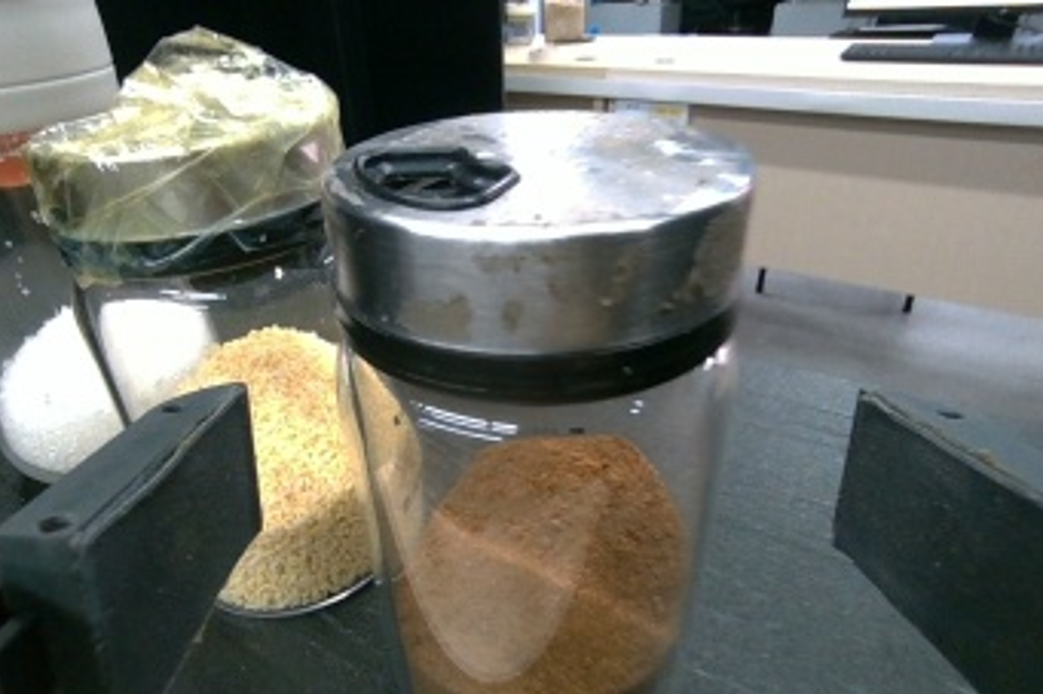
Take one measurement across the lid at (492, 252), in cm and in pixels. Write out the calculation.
Actual size ≈ 4.7 cm
Opposite edges: (334, 252), (741, 252)
Apparent size = 741 - 334 = 407 px
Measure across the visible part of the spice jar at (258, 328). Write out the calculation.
Actual size ≈ 11.8 cm
Opposite edges: (148, 58), (361, 582)
Apparent size = √((361 - 148)² + (582 - 58)²) = 566 px
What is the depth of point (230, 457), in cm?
8.5
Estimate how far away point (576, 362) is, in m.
0.071
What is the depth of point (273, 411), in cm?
13.1
